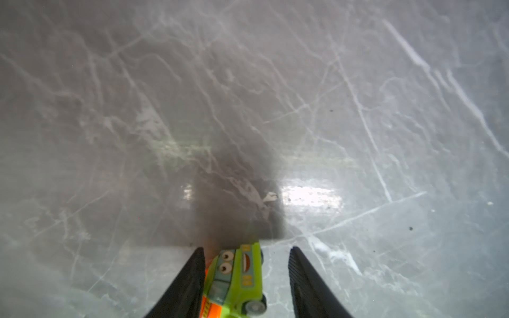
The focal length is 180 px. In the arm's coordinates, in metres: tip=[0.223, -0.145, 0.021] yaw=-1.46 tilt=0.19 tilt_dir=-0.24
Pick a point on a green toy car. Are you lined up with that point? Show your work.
Green toy car: at (236, 277)
Spot straight below the gripper: (246, 259)
Gap right in the image ≈ -0.004 m
Gap up in the image ≈ -0.003 m
Image right, in the arm's axes = (cos(yaw), sin(yaw)) = (cos(-1.46), sin(-1.46)) = (0.111, -0.994)
Image up, in the arm's axes = (-sin(yaw), cos(yaw)) = (0.994, 0.111)
Move = gap right · image right + gap up · image up = -0.004 · (0.111, -0.994) + (-0.003) · (0.994, 0.111) = (-0.003, 0.004) m
Target = tip + move = (0.223, -0.145) + (-0.003, 0.004) = (0.220, -0.141) m
Length of the move = √((-0.003)² + 0.004²) = 0.005 m
Lined up (within 0.02 m)? 0.005 < 0.02, so yes
